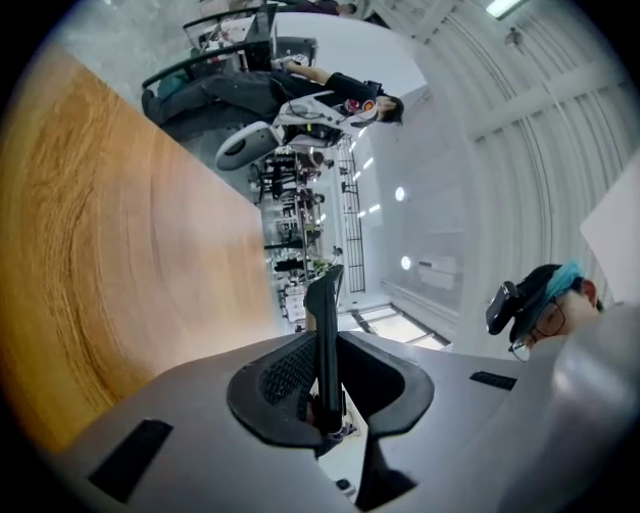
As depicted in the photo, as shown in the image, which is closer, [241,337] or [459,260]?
[241,337]

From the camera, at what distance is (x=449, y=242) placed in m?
3.871

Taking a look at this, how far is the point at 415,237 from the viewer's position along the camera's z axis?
16.905 feet

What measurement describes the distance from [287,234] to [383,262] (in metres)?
4.585

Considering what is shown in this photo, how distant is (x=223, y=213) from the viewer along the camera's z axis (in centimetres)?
38.4

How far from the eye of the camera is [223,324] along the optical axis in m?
0.320

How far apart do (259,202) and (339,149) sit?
565.4 cm

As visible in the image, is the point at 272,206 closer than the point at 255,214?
No

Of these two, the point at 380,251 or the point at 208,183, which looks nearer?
the point at 208,183

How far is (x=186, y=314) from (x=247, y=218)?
0.486 metres

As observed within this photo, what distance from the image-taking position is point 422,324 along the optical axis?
177.64 inches

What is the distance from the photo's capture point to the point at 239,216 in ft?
1.682

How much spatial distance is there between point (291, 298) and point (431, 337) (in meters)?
4.332

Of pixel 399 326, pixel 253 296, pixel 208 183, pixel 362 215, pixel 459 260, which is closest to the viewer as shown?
pixel 208 183

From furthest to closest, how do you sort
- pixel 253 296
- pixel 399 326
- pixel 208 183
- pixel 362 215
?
1. pixel 362 215
2. pixel 399 326
3. pixel 253 296
4. pixel 208 183

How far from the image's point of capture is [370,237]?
6.706m

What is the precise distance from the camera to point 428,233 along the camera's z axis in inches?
182.29

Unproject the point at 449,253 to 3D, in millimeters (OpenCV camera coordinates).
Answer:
(3970, -75, 3891)

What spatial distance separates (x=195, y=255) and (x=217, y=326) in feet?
0.541

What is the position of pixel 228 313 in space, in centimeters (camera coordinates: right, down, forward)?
(-23.9, 14.8, 35.6)

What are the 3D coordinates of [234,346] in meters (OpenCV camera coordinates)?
(-0.230, 0.242, 0.350)

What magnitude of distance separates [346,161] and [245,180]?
572.4cm

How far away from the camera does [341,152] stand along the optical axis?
238.15 inches
